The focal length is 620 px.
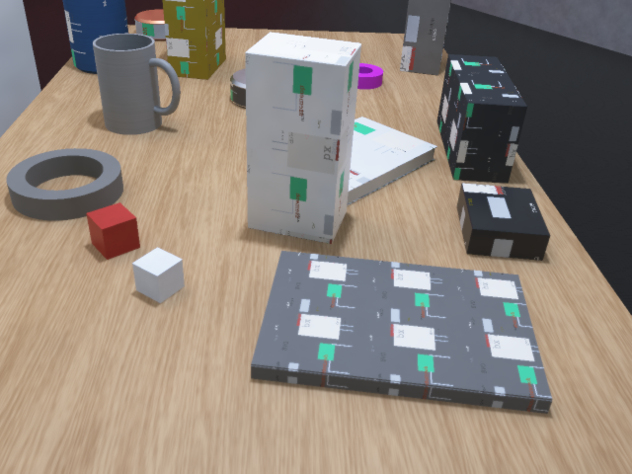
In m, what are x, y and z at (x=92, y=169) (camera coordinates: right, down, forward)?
(-0.243, -0.073, 0.673)

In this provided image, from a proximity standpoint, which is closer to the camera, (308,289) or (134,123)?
(308,289)

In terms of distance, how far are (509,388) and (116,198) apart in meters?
0.42

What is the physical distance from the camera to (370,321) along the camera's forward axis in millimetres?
484

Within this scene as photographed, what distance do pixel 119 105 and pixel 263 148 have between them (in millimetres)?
283

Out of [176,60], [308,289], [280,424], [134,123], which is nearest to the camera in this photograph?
[280,424]

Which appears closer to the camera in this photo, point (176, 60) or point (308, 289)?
point (308, 289)

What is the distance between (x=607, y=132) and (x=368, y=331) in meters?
2.37

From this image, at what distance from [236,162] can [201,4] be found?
0.983ft

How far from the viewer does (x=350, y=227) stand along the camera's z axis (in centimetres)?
61.9

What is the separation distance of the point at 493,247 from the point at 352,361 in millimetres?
211

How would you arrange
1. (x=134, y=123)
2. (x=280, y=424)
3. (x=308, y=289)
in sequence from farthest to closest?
(x=134, y=123) → (x=308, y=289) → (x=280, y=424)

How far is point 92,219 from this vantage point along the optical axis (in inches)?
21.61

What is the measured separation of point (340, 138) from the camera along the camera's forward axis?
0.53 meters

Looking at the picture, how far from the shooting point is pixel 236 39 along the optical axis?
3.693ft

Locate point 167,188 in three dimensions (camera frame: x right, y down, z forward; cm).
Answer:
(-16.0, -5.2, 66.7)

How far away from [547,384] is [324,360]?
0.16 m

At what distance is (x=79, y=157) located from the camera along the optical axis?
26.33 inches

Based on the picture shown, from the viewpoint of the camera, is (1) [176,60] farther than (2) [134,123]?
Yes

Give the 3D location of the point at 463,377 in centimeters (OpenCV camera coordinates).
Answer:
(10.4, 9.9, 44.0)

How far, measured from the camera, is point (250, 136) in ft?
1.82

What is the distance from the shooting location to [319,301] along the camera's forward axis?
1.643 ft

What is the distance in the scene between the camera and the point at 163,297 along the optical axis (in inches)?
20.09
